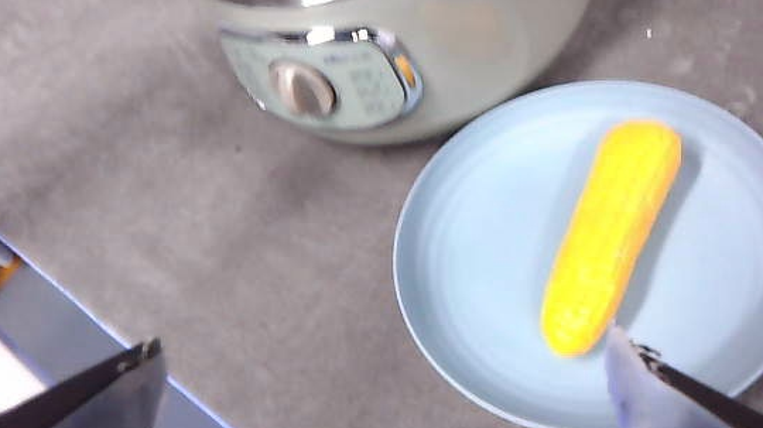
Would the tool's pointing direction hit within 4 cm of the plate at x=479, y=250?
no

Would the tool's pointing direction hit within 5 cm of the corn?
no

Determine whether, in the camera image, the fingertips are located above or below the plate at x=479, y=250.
The fingertips appear below the plate at x=479, y=250 in the camera image.

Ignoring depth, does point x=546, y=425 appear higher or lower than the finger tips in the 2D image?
In the 2D image, point x=546, y=425 appears lower than the finger tips.

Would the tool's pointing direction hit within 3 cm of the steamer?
no

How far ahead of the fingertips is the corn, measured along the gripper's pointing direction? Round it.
The approach depth from the fingertips to the corn is about 17 cm.

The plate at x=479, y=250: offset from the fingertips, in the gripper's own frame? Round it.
The TCP reaches the plate at x=479, y=250 after a tool-frame translation of 5 cm to the right, 7 cm down and 22 cm forward.

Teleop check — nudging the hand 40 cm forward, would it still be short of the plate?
no

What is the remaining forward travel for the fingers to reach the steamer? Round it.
For the fingertips to be even with the steamer, the arm must advance 21 cm.

